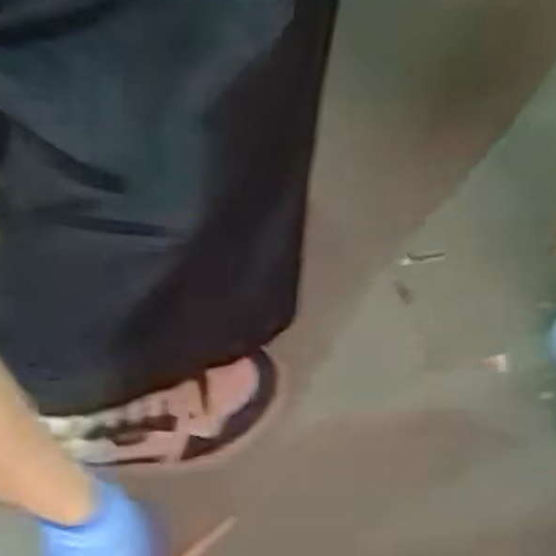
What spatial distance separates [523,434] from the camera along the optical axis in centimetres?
59.9

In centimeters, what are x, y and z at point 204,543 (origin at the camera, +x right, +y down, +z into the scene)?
(-5.5, 20.0, 55.9)

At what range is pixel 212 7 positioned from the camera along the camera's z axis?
1.101ft

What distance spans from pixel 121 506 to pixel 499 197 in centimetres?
43.1

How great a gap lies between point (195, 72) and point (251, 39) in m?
0.028

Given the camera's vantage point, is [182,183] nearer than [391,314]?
Yes

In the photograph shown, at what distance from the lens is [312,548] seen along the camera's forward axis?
620mm

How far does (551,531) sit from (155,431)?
32.0cm

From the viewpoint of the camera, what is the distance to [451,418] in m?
0.626

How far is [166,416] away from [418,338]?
0.781 feet

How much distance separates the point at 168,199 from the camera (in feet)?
1.207

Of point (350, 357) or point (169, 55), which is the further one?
point (350, 357)

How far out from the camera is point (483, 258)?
0.664 meters

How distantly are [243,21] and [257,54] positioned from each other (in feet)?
0.047

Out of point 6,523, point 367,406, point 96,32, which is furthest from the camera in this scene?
point 367,406

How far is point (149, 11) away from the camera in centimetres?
33.5

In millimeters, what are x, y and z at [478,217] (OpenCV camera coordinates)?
(185, -56, 683)

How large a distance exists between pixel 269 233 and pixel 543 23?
0.452 metres

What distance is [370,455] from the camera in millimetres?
642

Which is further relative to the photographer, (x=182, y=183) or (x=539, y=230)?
(x=539, y=230)

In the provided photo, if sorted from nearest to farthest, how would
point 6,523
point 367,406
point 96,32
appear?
point 96,32 → point 6,523 → point 367,406

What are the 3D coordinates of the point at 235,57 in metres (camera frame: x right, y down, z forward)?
(-0.018, -0.096, 0.339)

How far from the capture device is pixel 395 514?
621mm
